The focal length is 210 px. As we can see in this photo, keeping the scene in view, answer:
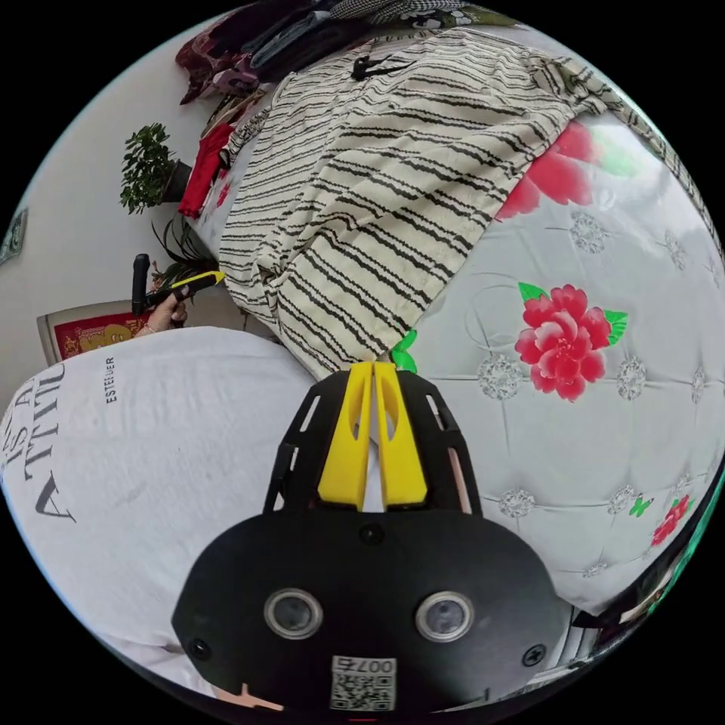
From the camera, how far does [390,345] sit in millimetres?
204

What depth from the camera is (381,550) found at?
0.040 meters

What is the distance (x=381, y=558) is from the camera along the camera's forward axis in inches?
1.50

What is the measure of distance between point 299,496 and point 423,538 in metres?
0.039

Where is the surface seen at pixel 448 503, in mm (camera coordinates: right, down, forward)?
(26, 41, 54)

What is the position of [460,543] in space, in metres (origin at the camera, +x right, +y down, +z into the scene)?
(0.025, 0.044, 0.039)

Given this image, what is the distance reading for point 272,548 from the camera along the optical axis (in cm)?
3.9

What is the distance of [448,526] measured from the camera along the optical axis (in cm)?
4.4

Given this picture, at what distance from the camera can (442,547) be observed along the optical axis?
0.039 metres

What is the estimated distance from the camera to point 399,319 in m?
0.197

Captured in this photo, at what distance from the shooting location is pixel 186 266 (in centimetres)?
109.3

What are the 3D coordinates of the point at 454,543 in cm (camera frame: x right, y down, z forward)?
(2.3, 4.3, 3.9)

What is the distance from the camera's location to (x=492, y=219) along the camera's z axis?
137 mm
